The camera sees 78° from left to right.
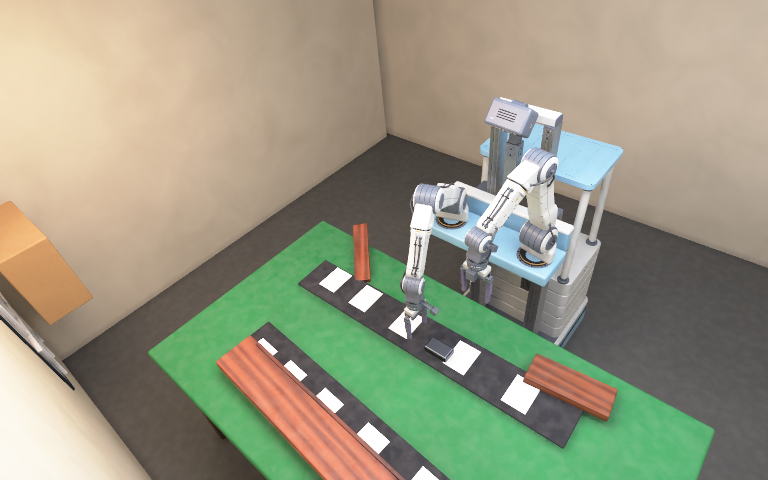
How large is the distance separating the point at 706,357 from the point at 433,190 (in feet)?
6.31

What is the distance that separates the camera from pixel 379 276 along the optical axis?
2.11m

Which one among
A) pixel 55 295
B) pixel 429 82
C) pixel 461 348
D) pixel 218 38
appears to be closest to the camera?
pixel 461 348

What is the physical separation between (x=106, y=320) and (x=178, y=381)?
1487 millimetres

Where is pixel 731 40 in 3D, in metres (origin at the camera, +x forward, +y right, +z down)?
(2.342, 1.709, -0.981)

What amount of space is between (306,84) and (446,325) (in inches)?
89.65

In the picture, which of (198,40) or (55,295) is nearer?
(55,295)

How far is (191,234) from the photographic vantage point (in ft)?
10.45

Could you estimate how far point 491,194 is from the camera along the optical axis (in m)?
1.92

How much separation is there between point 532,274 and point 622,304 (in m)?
1.38

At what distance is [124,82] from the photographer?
250.0 cm

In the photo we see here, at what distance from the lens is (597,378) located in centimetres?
165.4

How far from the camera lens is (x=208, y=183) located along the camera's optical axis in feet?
10.27

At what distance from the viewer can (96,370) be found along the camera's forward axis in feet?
9.06

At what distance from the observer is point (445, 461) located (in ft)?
4.91

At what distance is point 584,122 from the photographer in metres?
3.09

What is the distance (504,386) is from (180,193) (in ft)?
7.60

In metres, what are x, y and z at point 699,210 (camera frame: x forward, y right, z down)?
(2.922, 1.936, -0.181)

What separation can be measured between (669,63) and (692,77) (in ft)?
0.46

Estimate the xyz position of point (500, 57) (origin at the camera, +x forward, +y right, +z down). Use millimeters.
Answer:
(3224, 789, -1235)

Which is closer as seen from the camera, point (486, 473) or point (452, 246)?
point (486, 473)

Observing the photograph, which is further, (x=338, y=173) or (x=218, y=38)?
(x=338, y=173)

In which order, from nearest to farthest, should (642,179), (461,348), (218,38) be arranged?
(461,348), (218,38), (642,179)
